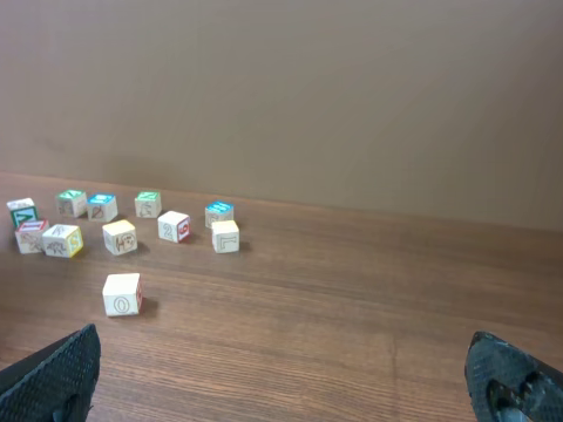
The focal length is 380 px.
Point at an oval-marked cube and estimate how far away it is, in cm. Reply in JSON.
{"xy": [119, 232], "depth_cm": 45.8}
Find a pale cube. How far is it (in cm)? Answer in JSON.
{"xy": [121, 291], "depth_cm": 35.9}
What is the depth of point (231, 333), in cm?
35.8
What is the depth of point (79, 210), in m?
0.552
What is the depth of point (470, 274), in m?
0.469
